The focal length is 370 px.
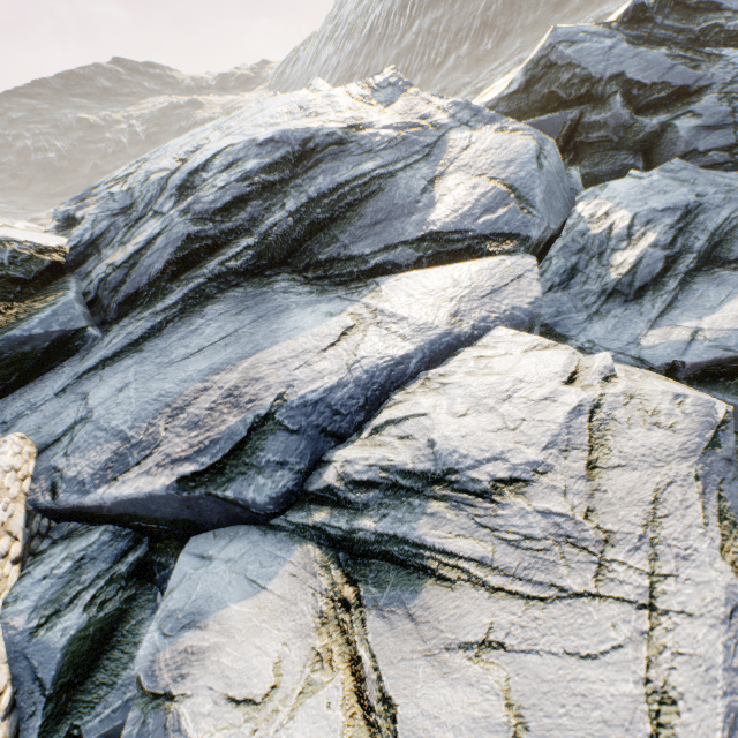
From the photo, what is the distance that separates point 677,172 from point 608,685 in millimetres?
12053

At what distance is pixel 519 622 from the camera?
3027mm

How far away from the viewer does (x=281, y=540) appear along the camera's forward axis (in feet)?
16.3

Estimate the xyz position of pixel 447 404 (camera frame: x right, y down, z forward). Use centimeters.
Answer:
(103, 46, 480)

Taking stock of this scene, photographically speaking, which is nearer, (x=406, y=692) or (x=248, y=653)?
(x=406, y=692)

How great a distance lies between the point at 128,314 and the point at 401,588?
28.9ft

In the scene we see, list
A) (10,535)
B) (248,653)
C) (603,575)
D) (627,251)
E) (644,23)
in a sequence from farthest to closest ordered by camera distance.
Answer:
(644,23) → (627,251) → (10,535) → (248,653) → (603,575)

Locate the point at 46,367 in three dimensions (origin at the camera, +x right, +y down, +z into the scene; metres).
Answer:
(-7.42, -0.04, 8.50)

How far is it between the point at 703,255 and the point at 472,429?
7.77m

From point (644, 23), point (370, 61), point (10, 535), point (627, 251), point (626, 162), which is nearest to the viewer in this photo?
point (10, 535)

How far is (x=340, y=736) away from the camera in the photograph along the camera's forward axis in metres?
3.04

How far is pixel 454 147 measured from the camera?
1029 cm

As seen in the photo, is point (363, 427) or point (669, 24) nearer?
point (363, 427)

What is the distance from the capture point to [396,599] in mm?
3719

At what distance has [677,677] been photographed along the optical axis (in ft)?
7.89

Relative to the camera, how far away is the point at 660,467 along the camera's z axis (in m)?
3.29

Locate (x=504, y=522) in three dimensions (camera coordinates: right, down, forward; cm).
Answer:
(129, 147, 352)

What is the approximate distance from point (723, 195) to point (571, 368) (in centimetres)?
832

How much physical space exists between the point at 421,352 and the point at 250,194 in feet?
22.3

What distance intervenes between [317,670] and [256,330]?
570 centimetres

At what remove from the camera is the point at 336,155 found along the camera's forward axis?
1017cm

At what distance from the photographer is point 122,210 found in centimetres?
1106

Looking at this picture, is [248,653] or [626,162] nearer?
[248,653]
